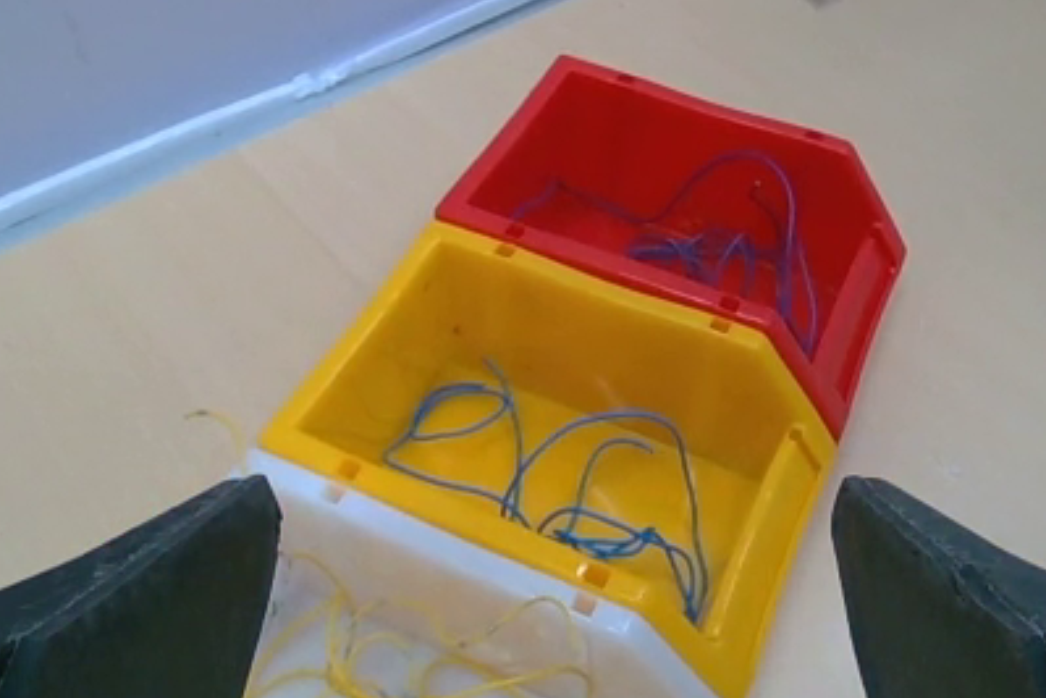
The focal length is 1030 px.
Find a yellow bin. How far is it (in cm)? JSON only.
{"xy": [473, 305], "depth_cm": 42.1}
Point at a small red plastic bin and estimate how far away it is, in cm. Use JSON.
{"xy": [643, 184], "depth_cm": 49.5}
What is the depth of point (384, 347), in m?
0.388
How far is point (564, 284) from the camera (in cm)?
39.2
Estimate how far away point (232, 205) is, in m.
0.514
